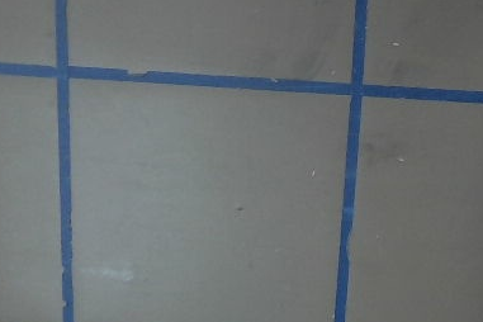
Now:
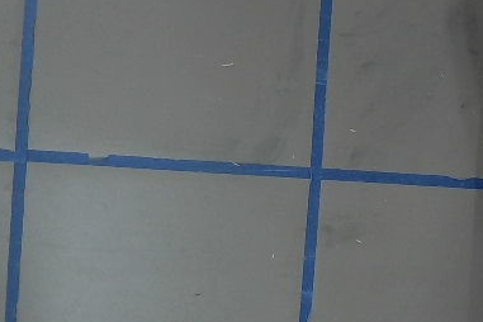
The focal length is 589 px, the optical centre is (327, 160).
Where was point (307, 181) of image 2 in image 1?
[348, 98]
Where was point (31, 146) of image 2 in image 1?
[71, 62]
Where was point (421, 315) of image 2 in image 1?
[463, 234]
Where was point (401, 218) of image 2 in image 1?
[445, 136]
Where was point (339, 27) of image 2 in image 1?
out of view
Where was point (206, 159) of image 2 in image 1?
[244, 75]
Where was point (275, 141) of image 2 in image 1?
[314, 56]
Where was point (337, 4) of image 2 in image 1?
out of view
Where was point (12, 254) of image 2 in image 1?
[62, 168]
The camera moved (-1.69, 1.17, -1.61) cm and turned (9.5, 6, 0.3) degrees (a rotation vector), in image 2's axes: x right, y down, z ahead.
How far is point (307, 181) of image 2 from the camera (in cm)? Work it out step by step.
In image 1: (348, 98)
Lens distortion: small
Without the rotation = (348, 98) rotated by (-9.5, -6, -0.3) degrees = (286, 196)
Parallax in x = 286 - 307 = -21 px
Pixels from centre = 286 - 327 = -41 px
Depth = (focal length · move right - pixels from centre · move ahead) / parallax = (589 · (-1.69) - (-41) · (-1.61)) / (-21) = (-995.41 - 66.01) / (-21) = -1061.42 / (-21) = 50.5 cm
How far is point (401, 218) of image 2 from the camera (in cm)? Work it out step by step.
In image 1: (445, 136)
Lens distortion: small
Without the rotation = (445, 136) rotated by (-9.5, -6, -0.3) degrees = (383, 233)
Parallax in x = 383 - 401 = -18 px
Pixels from centre = 383 - 327 = 56 px
Depth = (focal length · move right - pixels from centre · move ahead) / parallax = (589 · (-1.69) - 56 · (-1.61)) / (-18) = (-995.41 - (-90.16)) / (-18) = -905.25 / (-18) = 50.3 cm
